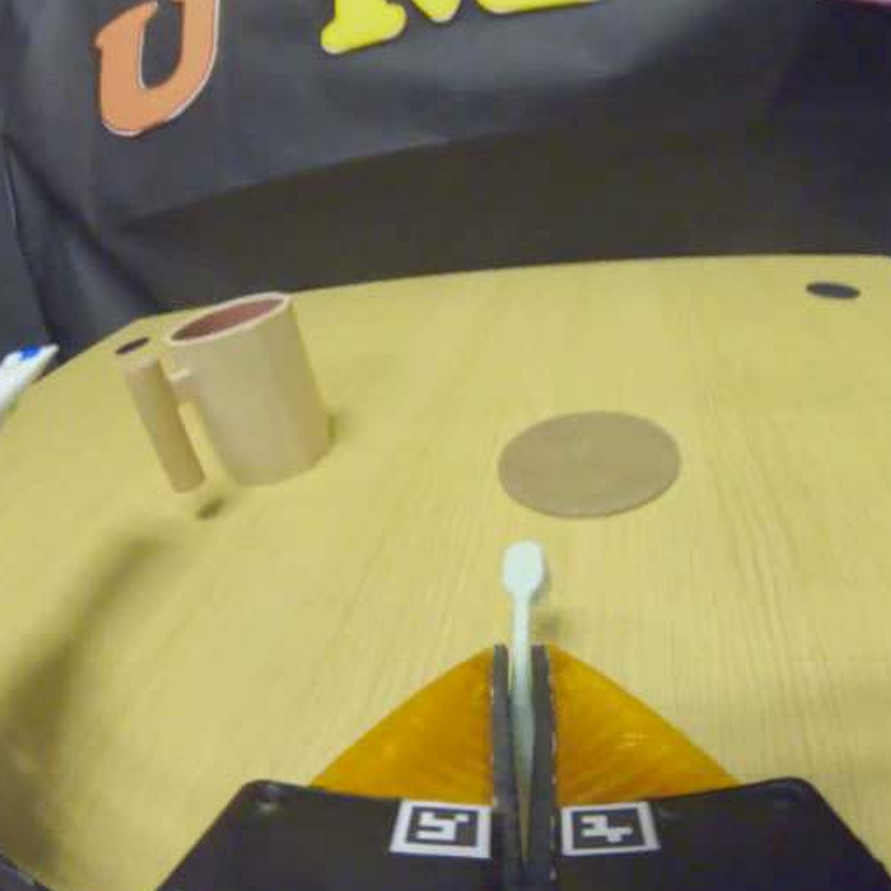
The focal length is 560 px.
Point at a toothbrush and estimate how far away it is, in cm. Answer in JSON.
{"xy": [522, 606], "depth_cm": 15.3}
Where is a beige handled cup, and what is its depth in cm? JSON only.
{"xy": [251, 387], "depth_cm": 25.8}
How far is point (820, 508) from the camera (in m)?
0.220
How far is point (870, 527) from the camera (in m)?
0.202
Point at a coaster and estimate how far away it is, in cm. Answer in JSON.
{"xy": [590, 463], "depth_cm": 27.5}
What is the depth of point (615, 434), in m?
0.295
